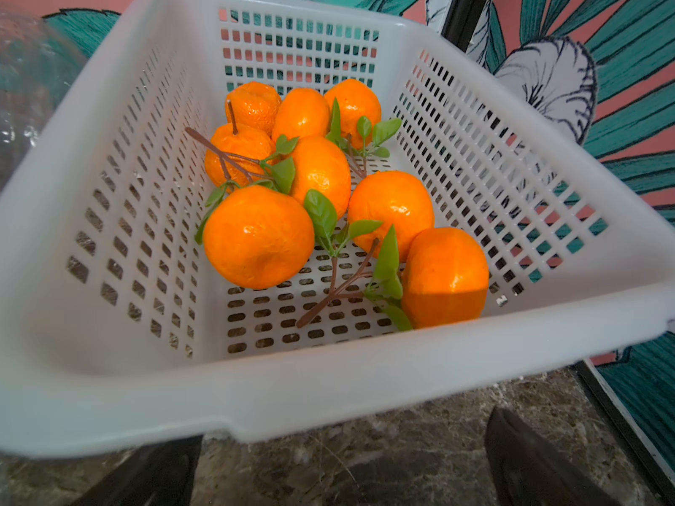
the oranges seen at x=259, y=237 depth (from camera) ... 5.5 in
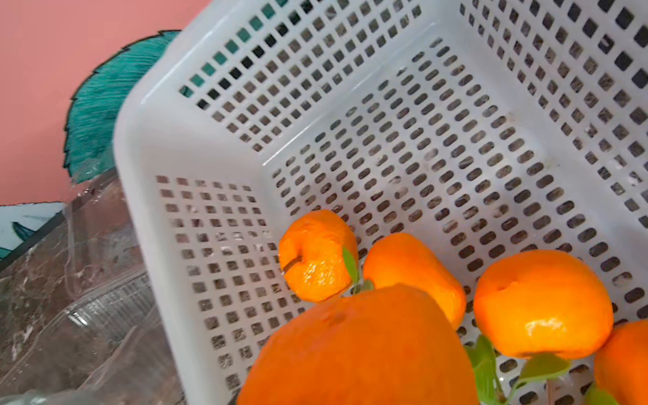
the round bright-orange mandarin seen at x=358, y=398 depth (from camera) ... 2.4 in
